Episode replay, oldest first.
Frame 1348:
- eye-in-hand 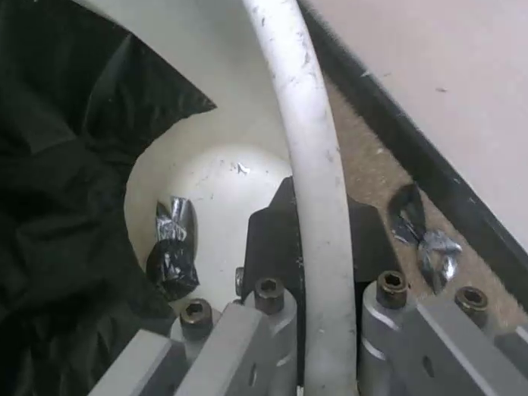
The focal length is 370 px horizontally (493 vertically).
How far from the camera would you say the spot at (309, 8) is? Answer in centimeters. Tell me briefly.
Around 44.1 cm.
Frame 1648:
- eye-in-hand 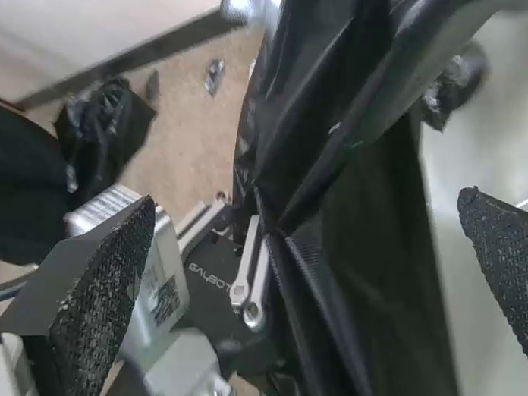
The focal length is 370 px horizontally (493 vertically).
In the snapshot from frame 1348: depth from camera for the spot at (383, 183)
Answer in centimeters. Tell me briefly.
45.3 cm from the camera.
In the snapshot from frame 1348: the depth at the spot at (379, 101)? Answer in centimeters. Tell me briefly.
Its depth is about 43.4 cm.
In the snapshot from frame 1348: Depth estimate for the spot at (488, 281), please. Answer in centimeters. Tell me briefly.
Approximately 43.0 cm.
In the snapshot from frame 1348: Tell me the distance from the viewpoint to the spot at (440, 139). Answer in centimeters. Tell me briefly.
The depth is 39.9 cm.
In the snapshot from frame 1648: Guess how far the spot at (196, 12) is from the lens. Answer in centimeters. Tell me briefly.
The spot at (196, 12) sits about 53.5 cm away.
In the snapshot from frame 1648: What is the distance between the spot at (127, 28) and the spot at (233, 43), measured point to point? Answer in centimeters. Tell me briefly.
I get 17.7 cm.
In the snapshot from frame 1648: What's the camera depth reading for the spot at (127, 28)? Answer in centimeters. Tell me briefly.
Around 58.1 cm.
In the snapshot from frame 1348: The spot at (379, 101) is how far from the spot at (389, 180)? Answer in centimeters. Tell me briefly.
Estimated: 7.6 cm.
